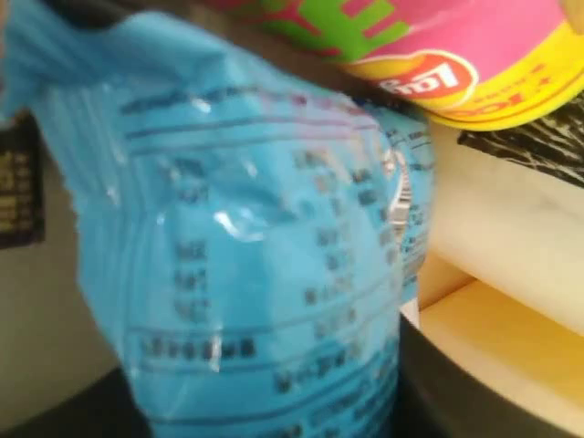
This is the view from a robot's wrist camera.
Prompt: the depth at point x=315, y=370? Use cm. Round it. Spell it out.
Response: six centimetres

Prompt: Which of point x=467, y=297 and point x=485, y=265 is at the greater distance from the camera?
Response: point x=467, y=297

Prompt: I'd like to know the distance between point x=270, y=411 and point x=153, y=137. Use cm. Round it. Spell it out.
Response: four centimetres

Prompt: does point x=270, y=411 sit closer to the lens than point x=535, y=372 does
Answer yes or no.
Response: yes

